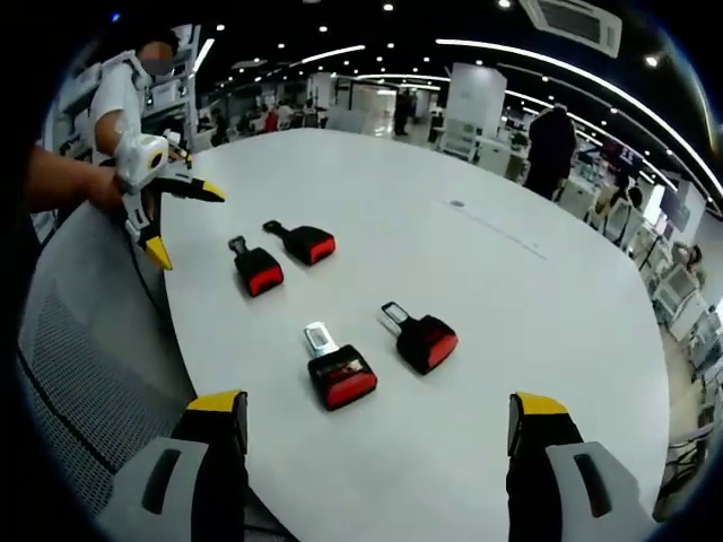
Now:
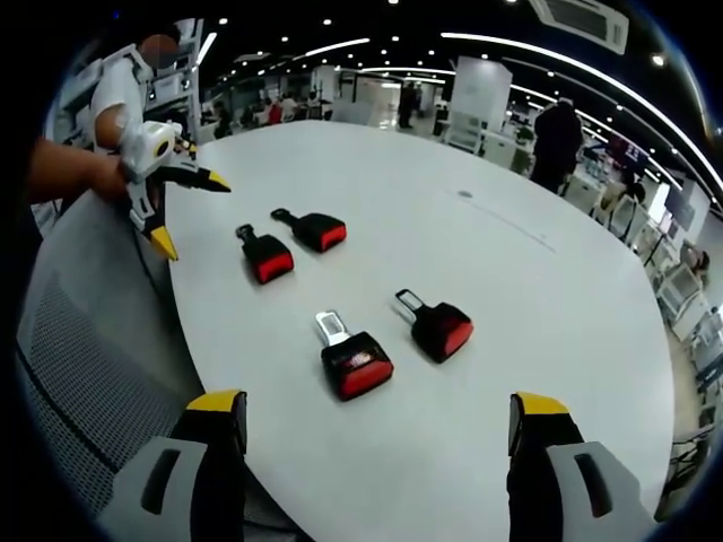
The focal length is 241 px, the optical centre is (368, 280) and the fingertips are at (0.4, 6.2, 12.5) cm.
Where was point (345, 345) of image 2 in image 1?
[331, 357]
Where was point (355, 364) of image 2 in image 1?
[341, 375]
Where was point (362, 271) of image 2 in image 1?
[350, 284]
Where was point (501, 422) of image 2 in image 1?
[487, 430]
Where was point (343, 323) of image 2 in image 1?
[331, 336]
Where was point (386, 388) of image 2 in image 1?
[371, 399]
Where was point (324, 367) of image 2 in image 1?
[311, 379]
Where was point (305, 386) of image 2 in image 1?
[293, 396]
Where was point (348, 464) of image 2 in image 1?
[334, 471]
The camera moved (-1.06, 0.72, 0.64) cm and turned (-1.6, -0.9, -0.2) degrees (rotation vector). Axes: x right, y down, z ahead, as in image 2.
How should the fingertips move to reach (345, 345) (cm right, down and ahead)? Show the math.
Same point in image 1: (331, 357)
Lens distortion: too large to triangulate
Depth by eye ≈ 19.9 cm
Right of the camera ≈ -1.9 cm
Down from the camera ≈ 5.6 cm
Offset = (right, down, depth) - fingertips = (-1.9, 5.6, 19.9) - (0.4, 6.2, 12.5) = (-2.3, -0.6, 7.4) cm
Would closing now pinch that exact spot? no
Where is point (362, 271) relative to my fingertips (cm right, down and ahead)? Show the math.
Same point in image 1: (350, 284)
Lens distortion: small
Corrected for the turn = (350, 284) rotated by (1.6, 0.9, 0.2) degrees = (354, 277)
Disparity in x = 354 - 362 = -8 px, too small to triangulate
Depth by eye ≈ 30.7 cm
Right of the camera = (x - centre x) · depth / focal length = (362 - 368) · 30.7 / 241 = -0.8 cm
Down from the camera = (y - centre y) · depth / focal length = (271 - 280) · 30.7 / 241 = -1.1 cm
Offset = (right, down, depth) - fingertips = (-0.8, -1.1, 30.7) - (0.4, 6.2, 12.5) = (-1.2, -7.3, 18.2) cm
Would closing now pinch that exact spot? no
